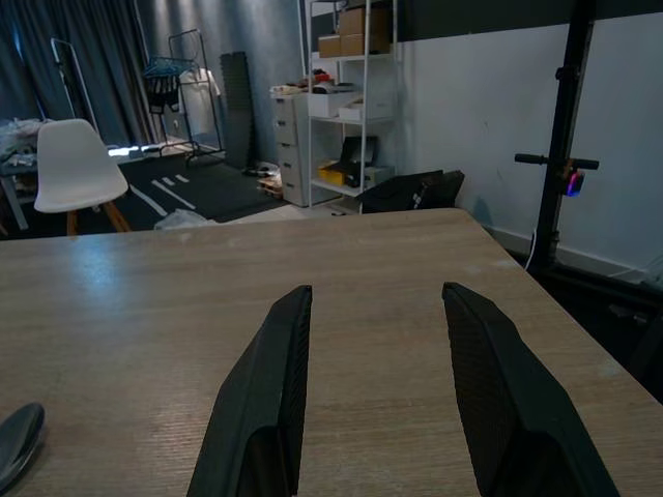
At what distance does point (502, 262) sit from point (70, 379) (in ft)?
1.489

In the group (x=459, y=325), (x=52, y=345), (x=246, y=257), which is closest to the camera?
(x=459, y=325)

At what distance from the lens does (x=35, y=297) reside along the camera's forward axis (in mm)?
472

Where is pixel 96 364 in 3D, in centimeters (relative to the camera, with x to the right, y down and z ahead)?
(-20.5, 10.8, 36.1)

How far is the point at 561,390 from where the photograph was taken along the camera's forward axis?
0.071 meters

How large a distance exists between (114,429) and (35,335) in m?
0.175

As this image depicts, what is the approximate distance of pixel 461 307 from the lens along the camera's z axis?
0.305 ft

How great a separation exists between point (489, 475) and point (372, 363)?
0.279 m

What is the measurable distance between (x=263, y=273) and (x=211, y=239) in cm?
13.9

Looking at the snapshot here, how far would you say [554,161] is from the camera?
48.80 inches

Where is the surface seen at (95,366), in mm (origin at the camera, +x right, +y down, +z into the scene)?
(-205, 108, 360)

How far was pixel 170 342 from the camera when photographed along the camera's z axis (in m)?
0.387

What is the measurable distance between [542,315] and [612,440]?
142 mm

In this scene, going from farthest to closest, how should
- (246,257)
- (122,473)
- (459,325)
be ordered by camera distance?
(246,257), (122,473), (459,325)

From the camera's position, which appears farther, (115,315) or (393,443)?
(115,315)

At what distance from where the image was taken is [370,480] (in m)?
0.254

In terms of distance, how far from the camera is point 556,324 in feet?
1.252

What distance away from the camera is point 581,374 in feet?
1.058

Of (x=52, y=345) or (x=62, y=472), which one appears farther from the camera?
(x=52, y=345)

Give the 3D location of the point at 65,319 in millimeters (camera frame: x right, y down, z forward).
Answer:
(-275, 81, 429)

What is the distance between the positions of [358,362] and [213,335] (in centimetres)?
14.0

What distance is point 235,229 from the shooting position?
626 millimetres

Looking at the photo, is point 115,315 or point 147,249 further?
point 147,249
